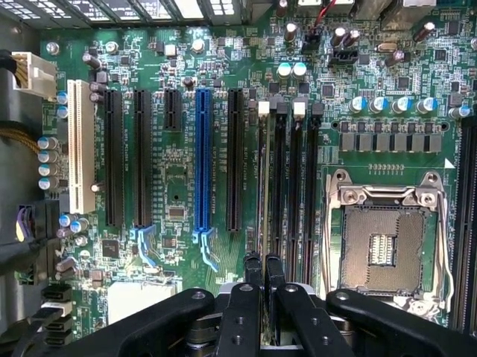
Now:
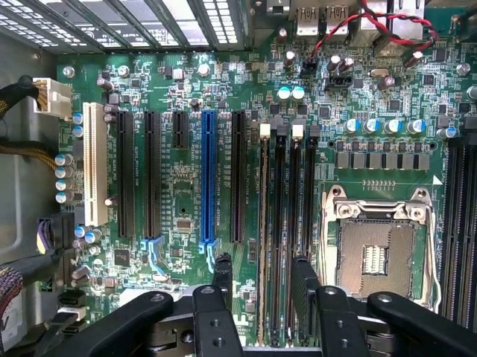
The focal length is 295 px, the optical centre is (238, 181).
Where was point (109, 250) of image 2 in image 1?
[97, 240]
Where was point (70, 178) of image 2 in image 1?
[55, 163]
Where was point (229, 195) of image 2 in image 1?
[226, 181]
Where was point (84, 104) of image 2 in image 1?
[69, 82]
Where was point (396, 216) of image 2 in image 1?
[405, 203]
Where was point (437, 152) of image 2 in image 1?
[449, 133]
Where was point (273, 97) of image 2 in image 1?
[273, 75]
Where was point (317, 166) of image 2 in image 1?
[320, 149]
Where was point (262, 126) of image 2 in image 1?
[261, 104]
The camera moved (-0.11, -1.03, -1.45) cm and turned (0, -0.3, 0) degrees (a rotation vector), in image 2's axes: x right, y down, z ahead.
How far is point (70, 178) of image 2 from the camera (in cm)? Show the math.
Match in image 1: (55, 163)
Lens distortion: small
Without the rotation = (55, 163) rotated by (0, 0.3, 0) degrees = (57, 163)
Shift in y = 163 − 178 = -15 px
Pixels from centre = 163 − 181 = -18 px
Depth = (focal length × move down − pixels from centre × move ahead) ÷ shift = (295 × (-1.03) − (-18) × (-1.45)) ÷ (-15) = (-303.85 − 26.1) ÷ (-15) = -329.95 ÷ (-15) = 22.0 cm
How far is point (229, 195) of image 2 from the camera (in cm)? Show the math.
Match in image 1: (226, 181)
Lens distortion: small
Without the rotation = (226, 181) rotated by (0, 0.3, 0) degrees = (228, 181)
Shift in y = 181 − 195 = -14 px
Pixels from centre = 181 − 181 = 0 px
Depth = (focal length × move down − pixels from centre × move ahead) ÷ shift = (295 × (-1.03) − 0 × (-1.45)) ÷ (-14) = (-303.85 − 0) ÷ (-14) = -303.85 ÷ (-14) = 21.7 cm
